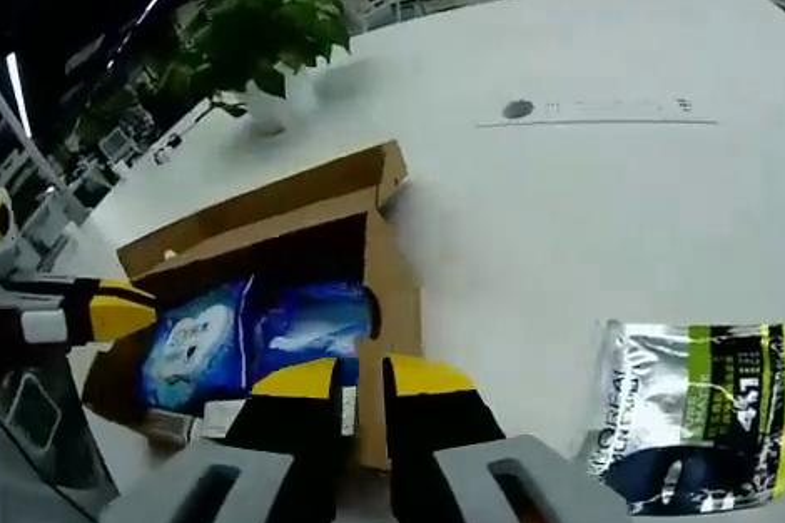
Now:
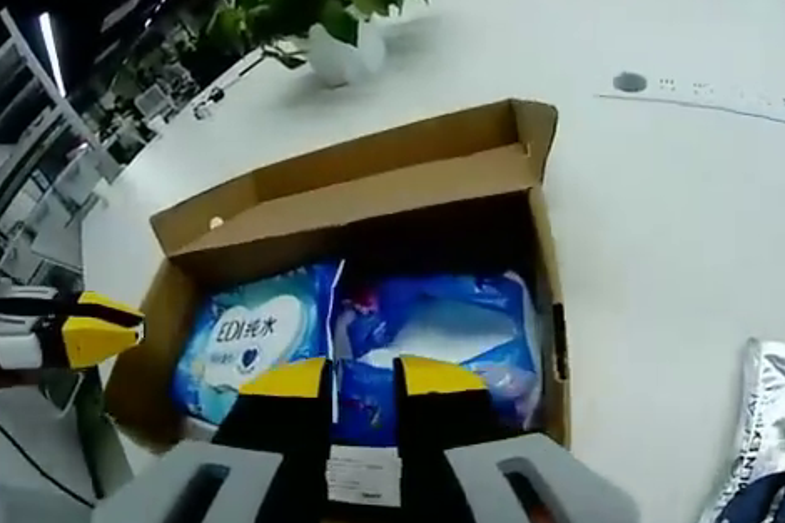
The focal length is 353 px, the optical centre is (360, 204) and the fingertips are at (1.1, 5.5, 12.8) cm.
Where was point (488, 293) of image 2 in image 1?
[354, 292]
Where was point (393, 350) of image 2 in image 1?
[290, 339]
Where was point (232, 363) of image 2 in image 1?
[180, 359]
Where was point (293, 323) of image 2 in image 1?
[220, 324]
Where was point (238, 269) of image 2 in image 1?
[182, 288]
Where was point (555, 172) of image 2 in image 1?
[433, 196]
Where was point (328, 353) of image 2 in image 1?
[240, 344]
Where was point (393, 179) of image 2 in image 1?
[301, 213]
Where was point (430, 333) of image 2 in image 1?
[317, 325]
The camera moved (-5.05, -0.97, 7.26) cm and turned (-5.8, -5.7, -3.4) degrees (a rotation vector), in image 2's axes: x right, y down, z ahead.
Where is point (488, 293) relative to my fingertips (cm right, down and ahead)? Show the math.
Same point in image 1: (354, 292)
Lens distortion: too large to triangulate
Depth ≈ 16.0 cm
Right of the camera ≈ 6.2 cm
Down from the camera ≈ 4.3 cm
From the fingertips = (right, down, depth) - fingertips = (6.2, 4.3, 16.0) - (1.1, 5.5, 12.8) = (5.1, -1.2, 3.2) cm
Between the fingers? no
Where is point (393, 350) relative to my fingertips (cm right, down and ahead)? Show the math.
Same point in image 1: (290, 339)
Lens distortion: too large to triangulate
Depth ≈ 16.3 cm
Right of the camera ≈ 1.6 cm
Down from the camera ≈ 7.2 cm
From the fingertips = (right, down, depth) - fingertips = (1.6, 7.2, 16.3) - (1.1, 5.5, 12.8) = (0.5, 1.7, 3.5) cm
Between the fingers? no
